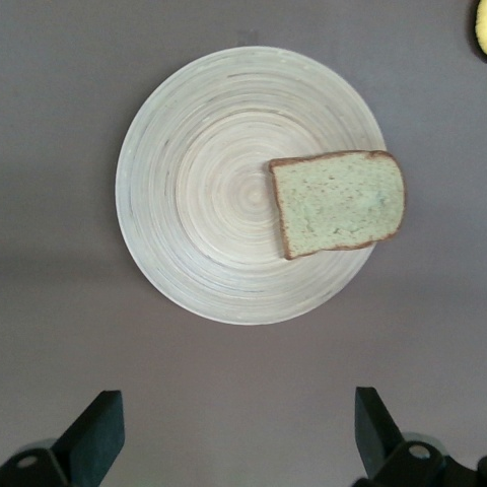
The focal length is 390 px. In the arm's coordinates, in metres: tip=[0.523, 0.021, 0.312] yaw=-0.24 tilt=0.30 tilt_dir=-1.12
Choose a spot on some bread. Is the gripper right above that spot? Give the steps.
Bread: pixel (340, 200)
Going straight down, the gripper lands at: (204, 221)
Gap right in the picture ≈ 0.150 m
Gap up in the picture ≈ 0.023 m
Picture right, in the arm's axes = (cos(yaw), sin(yaw)) = (cos(-0.24), sin(-0.24)) = (0.971, -0.238)
Picture up, in the arm's axes = (-sin(yaw), cos(yaw)) = (0.238, 0.971)
Move = gap right × picture right + gap up × picture up = 0.150 × (0.971, -0.238) + 0.023 × (0.238, 0.971) = (0.151, -0.013) m
New position = tip + move = (0.523, 0.021) + (0.151, -0.013) = (0.674, 0.008) m
Distance to move = √(0.151² + (-0.013)²) = 0.152 m
Lined up (within 0.02 m)? 0.152 ≥ 0.02, so no
